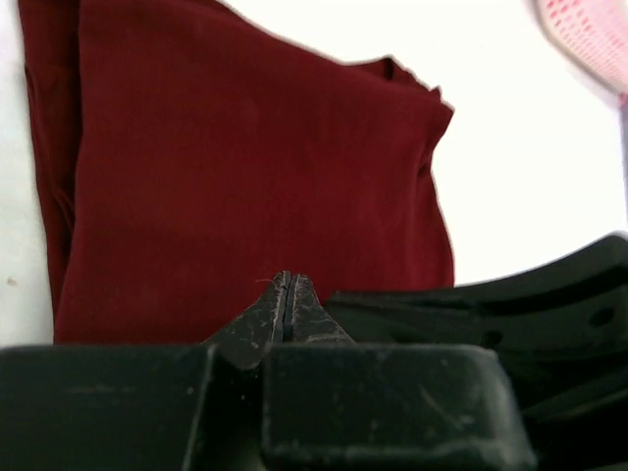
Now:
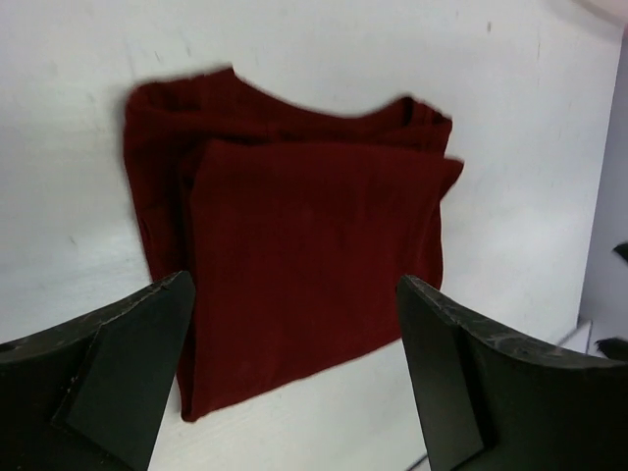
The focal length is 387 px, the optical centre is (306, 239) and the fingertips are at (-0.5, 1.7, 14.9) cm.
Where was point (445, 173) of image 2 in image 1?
[430, 117]
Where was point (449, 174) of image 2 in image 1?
[436, 121]
